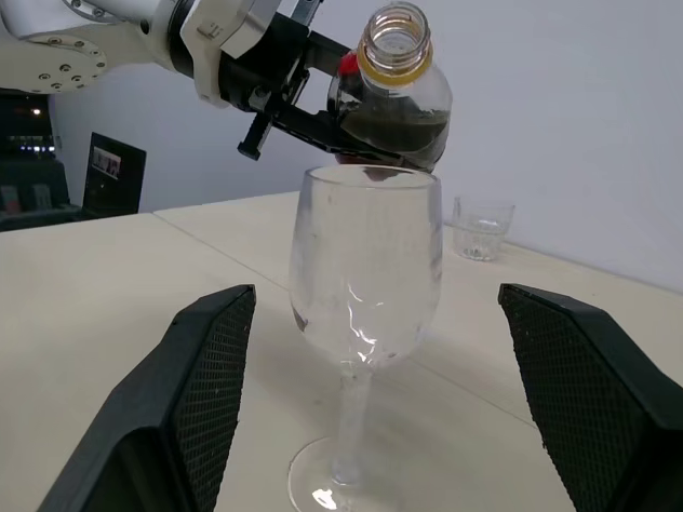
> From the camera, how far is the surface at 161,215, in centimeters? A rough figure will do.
67 centimeters
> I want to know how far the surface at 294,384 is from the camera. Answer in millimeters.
321 millimeters
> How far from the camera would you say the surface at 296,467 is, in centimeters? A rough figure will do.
25 centimeters
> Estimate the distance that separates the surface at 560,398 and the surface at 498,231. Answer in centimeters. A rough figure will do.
56 centimeters
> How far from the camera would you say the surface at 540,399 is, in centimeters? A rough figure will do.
9 centimeters
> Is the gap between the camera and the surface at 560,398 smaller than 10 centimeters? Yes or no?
Yes
